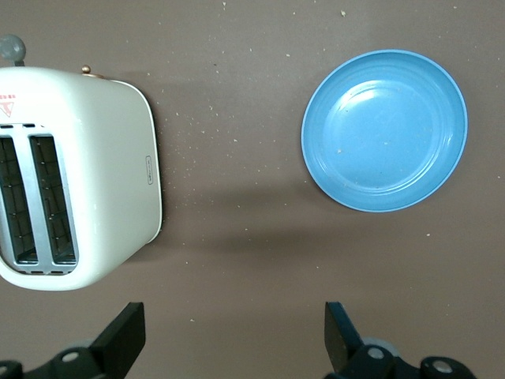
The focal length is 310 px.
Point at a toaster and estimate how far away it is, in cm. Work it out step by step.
Location: (95, 174)
Edges: (81, 74), (81, 287)
Size in the image = 287 - 74 = 213 px
Physical size ~ 21.6 cm
Distance = focal length * physical size / size in the image = 310 * 21.6 / 213 = 31.4 cm
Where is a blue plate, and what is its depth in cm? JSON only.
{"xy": [385, 130], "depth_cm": 39.0}
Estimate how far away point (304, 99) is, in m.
0.397
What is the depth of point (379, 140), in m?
0.394
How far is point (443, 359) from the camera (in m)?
0.097
